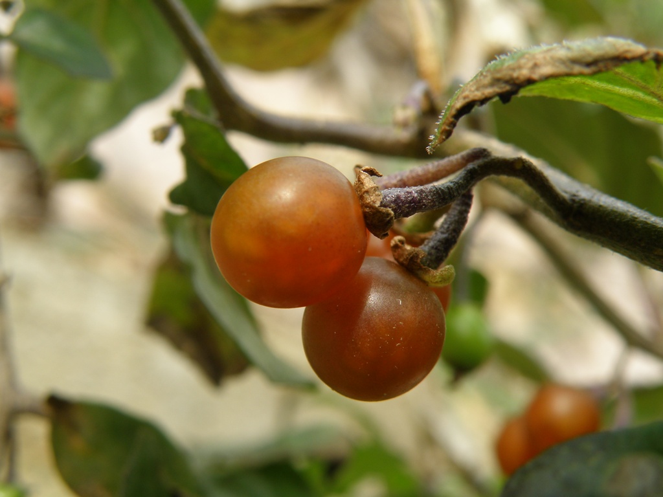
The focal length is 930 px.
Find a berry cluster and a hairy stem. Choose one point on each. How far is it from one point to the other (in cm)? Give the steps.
Berry cluster: pixel (328, 276), depth ~ 4.3 cm
Hairy stem: pixel (432, 169), depth ~ 4.5 cm
Difference across the image ~ 0.7 cm
Depth difference = 4.5 - 4.3 = 0.2 cm
Total distance = sqrt(difference across the image**2 + depth difference**2) = sqrt(0.7**2 + 0.2**2) = 0.7 cm
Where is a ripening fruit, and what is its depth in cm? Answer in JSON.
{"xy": [288, 232], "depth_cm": 4.2}
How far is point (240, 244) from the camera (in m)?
0.042
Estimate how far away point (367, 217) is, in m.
0.043
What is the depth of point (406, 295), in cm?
4.5
